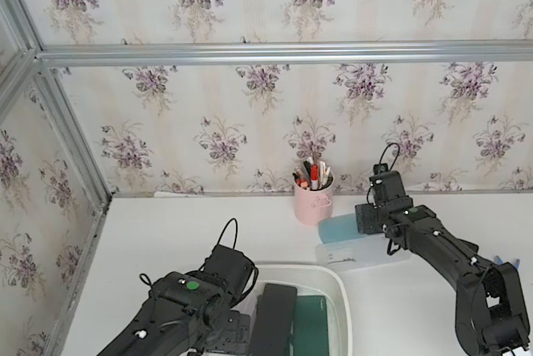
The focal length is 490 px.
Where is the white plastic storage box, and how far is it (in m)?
(299, 316), 0.993 m
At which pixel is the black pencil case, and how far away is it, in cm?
(271, 324), 96.1 cm
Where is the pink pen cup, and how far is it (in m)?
(311, 206), 1.116 m
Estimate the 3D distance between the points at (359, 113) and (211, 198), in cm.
43.2
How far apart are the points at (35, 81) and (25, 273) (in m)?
0.38
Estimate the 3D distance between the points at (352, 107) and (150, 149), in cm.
49.0
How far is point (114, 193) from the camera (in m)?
1.25
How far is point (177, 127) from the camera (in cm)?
111.5
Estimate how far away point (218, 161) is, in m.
1.20
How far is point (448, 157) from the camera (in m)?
1.21
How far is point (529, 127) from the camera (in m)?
1.14
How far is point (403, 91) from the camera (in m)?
1.07
